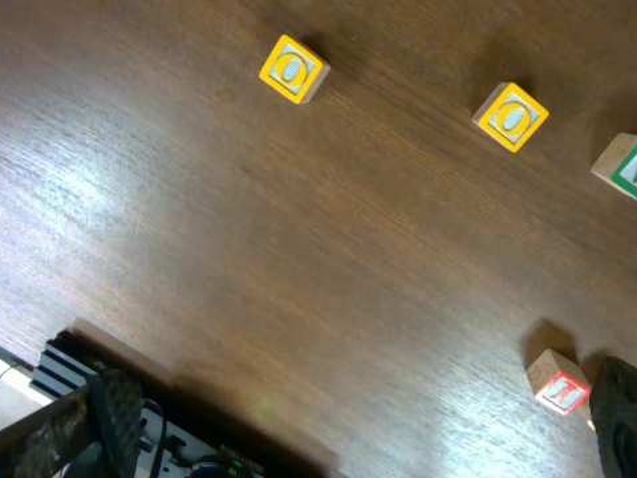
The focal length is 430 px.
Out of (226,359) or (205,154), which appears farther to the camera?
(226,359)

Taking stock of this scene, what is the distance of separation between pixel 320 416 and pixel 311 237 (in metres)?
0.17

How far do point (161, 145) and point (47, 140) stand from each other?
3.80 inches

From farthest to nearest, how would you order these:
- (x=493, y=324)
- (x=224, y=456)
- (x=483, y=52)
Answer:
(x=224, y=456) → (x=493, y=324) → (x=483, y=52)

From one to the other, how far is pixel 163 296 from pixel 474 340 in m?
0.26

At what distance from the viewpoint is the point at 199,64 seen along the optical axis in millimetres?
309

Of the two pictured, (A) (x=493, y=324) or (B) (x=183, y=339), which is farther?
(B) (x=183, y=339)

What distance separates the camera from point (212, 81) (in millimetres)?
311

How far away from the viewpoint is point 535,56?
0.857ft

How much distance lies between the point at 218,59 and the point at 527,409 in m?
0.36

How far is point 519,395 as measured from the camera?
0.34 meters

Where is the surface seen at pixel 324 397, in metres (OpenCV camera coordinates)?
(0.006, 0.140, 0.380)

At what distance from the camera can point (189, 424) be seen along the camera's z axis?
0.41m

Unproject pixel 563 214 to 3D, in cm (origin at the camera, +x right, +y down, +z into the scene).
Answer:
(17.1, -1.7, 28.8)

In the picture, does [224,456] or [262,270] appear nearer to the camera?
[262,270]

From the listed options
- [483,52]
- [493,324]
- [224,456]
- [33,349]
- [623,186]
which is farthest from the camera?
[33,349]

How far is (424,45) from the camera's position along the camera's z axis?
0.27 meters

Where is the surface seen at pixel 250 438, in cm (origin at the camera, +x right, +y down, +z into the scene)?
(-6.2, 18.3, 39.9)

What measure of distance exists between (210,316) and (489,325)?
23.0cm

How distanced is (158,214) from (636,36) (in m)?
0.35

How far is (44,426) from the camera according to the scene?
0.07 m

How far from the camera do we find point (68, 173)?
1.179 ft

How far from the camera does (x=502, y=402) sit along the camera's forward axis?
0.35 metres
